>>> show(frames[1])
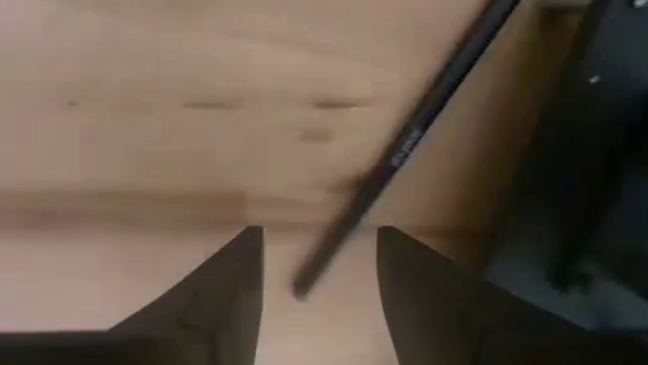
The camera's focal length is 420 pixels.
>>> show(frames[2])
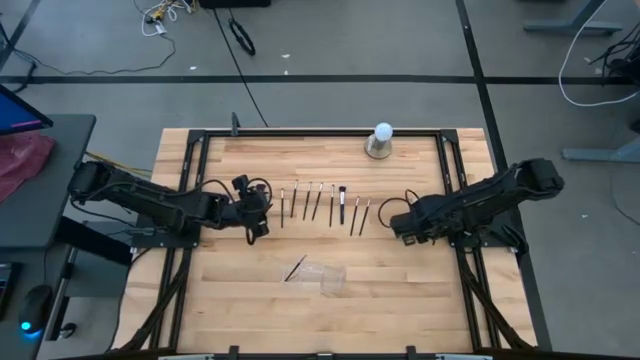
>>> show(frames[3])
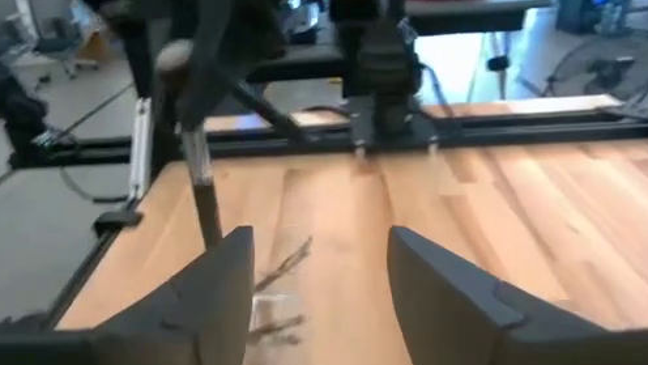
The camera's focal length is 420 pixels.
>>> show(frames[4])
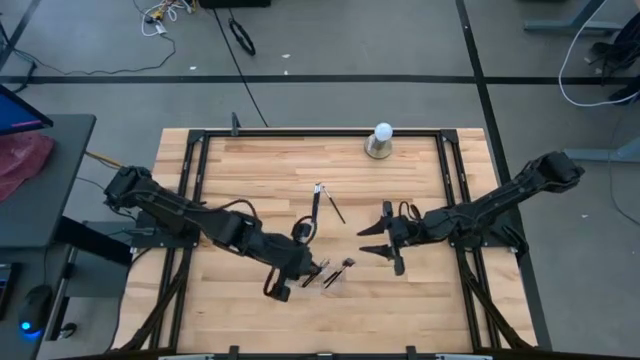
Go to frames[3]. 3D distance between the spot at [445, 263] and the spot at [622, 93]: 112.9 inches.
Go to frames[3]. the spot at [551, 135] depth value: 25.5 inches.
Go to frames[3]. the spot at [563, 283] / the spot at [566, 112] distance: 15.3 inches.
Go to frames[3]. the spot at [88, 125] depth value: 122.3 inches.
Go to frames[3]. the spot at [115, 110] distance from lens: 131.8 inches.
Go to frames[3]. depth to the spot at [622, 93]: 95.6 inches.
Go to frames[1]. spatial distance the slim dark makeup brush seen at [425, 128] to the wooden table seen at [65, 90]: 3.7 inches.
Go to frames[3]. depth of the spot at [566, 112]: 27.5 inches.
